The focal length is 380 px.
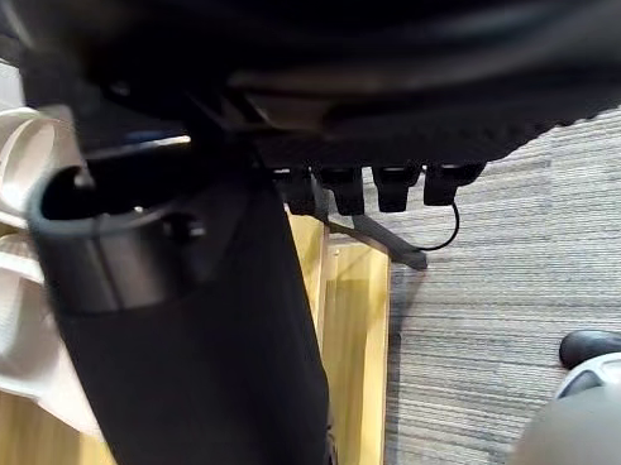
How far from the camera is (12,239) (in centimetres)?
26.2

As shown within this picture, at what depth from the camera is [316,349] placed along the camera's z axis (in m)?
0.068

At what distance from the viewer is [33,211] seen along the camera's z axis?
0.053 m

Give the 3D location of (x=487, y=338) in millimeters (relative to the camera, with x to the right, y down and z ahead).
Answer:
(257, 153, 517)

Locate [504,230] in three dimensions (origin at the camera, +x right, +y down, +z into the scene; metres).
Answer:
(0.289, -0.003, 0.542)

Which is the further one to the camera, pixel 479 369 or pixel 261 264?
pixel 479 369

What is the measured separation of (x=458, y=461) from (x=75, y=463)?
0.472 meters

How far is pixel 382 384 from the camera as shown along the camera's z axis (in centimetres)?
50.3

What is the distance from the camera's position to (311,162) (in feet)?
0.229

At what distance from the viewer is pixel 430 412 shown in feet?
1.758

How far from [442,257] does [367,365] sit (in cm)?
21.1

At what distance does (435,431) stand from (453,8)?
603 mm

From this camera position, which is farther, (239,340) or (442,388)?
(442,388)

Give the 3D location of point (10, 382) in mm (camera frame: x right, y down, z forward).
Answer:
(-180, 91, 240)

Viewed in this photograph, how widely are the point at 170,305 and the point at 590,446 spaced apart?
0.162m

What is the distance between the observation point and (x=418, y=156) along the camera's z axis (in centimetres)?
6.7

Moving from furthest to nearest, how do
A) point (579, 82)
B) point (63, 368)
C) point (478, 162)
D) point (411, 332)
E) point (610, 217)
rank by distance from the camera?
point (411, 332)
point (610, 217)
point (63, 368)
point (478, 162)
point (579, 82)

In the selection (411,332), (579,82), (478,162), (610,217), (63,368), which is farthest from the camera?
(411,332)

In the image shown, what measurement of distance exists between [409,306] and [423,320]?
0.105 feet

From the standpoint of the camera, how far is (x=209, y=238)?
0.047m

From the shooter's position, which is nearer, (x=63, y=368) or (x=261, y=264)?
(x=261, y=264)

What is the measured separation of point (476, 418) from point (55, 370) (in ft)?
1.643

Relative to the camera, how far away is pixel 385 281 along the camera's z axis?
53.1 centimetres
